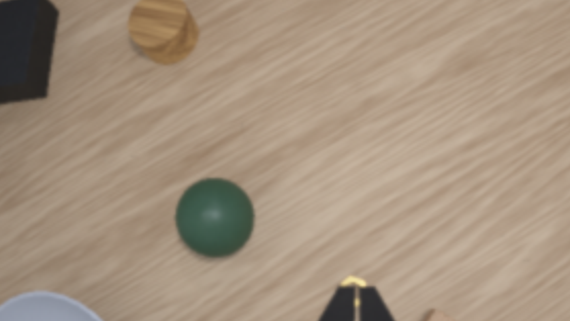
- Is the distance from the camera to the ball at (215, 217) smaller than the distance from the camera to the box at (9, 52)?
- Yes
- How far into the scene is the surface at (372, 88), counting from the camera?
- 16.8 inches
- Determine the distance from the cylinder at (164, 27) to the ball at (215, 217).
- 6.5 inches
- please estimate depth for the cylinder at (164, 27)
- 17.0 inches
